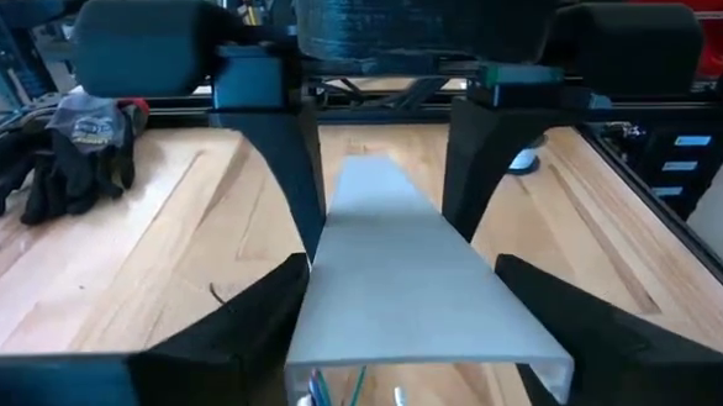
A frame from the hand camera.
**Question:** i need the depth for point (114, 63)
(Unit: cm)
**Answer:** 10.6 centimeters

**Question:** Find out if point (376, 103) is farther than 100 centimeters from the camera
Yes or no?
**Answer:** no

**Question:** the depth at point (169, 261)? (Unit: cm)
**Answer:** 34.9 centimeters

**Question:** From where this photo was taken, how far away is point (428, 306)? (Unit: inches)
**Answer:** 3.4 inches

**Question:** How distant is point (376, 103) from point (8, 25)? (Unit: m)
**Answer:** 1.458 meters

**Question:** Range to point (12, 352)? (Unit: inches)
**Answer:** 11.0 inches

